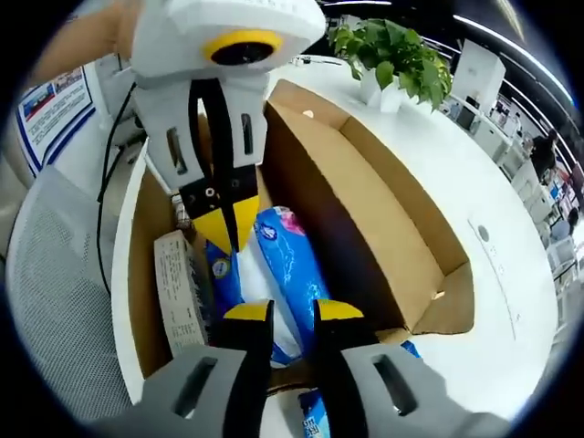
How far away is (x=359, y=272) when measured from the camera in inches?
4.74

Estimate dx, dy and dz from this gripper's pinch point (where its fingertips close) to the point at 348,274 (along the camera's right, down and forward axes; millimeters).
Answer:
(29, -13, 4)

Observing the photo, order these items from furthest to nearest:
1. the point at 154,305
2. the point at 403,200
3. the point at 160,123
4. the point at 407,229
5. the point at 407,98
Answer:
1. the point at 407,98
2. the point at 403,200
3. the point at 407,229
4. the point at 154,305
5. the point at 160,123

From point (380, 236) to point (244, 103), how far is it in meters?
0.127

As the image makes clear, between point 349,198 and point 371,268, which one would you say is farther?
point 349,198

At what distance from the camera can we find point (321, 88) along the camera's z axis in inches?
21.39

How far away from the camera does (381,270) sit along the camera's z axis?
10.1 centimetres

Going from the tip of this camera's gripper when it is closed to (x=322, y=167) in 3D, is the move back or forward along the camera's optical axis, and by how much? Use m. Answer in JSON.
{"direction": "forward", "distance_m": 0.026}

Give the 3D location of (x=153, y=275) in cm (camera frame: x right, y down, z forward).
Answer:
(-11.1, 4.7, 11.8)

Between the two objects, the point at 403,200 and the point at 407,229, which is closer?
the point at 407,229

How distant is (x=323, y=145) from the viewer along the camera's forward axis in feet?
0.661

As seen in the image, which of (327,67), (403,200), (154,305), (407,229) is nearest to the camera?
(154,305)

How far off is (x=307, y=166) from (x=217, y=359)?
0.505ft

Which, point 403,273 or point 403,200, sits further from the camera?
point 403,200

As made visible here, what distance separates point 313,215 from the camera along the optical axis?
0.167 m

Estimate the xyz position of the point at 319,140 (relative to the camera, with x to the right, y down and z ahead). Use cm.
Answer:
(3.1, -8.6, 20.7)

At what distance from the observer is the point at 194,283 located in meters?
0.128

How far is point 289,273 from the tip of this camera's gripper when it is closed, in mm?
21

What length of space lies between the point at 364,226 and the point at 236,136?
0.100 meters

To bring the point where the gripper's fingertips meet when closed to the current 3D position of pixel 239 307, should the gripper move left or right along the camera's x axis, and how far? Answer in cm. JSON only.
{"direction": "left", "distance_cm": 4.0}

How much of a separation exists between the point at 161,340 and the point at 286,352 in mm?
89

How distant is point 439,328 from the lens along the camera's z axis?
6.9 centimetres

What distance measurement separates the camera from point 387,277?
0.099 meters

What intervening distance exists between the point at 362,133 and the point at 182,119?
0.279 m

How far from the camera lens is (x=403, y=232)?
0.169m

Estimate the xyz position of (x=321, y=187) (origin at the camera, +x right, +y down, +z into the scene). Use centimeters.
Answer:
(2.3, -2.2, 15.0)

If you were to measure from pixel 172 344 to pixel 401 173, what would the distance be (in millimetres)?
306
